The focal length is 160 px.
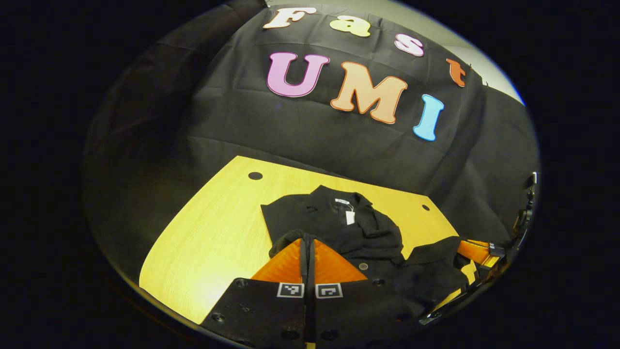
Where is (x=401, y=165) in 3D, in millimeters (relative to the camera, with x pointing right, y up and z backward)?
(516, 72, -757)

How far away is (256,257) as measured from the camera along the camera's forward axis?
10.31 inches

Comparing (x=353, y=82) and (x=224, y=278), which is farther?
(x=353, y=82)

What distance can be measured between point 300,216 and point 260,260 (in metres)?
0.169

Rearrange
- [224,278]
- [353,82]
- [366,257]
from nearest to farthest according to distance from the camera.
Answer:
[224,278] → [366,257] → [353,82]

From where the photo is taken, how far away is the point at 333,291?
0.192ft

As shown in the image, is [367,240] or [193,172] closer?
[367,240]

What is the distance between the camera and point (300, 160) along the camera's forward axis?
0.820 meters

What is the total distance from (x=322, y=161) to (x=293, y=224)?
1.698 ft

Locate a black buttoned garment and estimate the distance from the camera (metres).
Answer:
(329, 223), 0.389 metres

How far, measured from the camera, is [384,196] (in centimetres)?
62.7

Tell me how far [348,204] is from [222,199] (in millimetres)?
406

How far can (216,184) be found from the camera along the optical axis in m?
0.438

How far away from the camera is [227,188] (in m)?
0.440

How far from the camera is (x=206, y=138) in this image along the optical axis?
74.5cm

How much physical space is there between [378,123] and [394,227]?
0.565m

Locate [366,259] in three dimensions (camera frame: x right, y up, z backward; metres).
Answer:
(0.132, -0.218, -0.290)

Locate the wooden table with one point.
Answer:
(209, 232)

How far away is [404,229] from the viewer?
1.429ft
